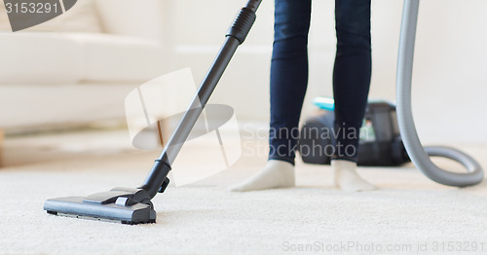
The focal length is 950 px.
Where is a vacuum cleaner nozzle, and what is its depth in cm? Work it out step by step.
Pixel: (106, 206)
Edge pixels: (44, 205), (153, 206)
Apparent size = √((153 − 44)² + (206 − 205)²) = 109 px
Real size ≈ 25.4 cm
Depth = focal length × real size / apparent size = 950 × 25.4 / 109 = 221.4 cm
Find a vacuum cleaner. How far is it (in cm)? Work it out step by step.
Pixel: (369, 140)
Edge pixels: (299, 132), (400, 137)
Apparent size = √((400 − 299)² + (137 − 132)²) = 101 px
Real size ≈ 36.4 cm
Depth = focal length × real size / apparent size = 950 × 36.4 / 101 = 342.4 cm
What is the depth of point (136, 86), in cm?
361.7
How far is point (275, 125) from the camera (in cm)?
273.3
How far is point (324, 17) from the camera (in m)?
4.601
